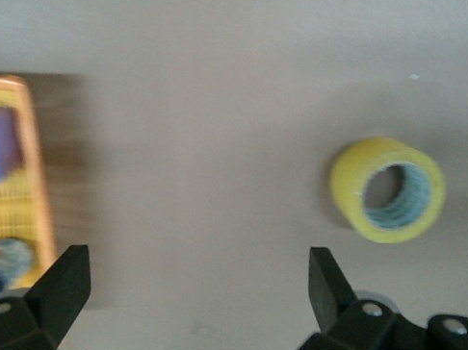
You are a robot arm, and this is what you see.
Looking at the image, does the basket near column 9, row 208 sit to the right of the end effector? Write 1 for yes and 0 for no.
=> 0
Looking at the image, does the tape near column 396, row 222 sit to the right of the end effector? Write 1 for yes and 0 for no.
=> 1
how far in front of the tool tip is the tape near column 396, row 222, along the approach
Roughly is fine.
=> Roughly 10 inches.
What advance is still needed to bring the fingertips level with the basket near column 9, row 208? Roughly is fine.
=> About 9 inches, forward only.
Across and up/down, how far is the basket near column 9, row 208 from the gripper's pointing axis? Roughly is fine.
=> Move 9 inches to the left and 2 inches down.
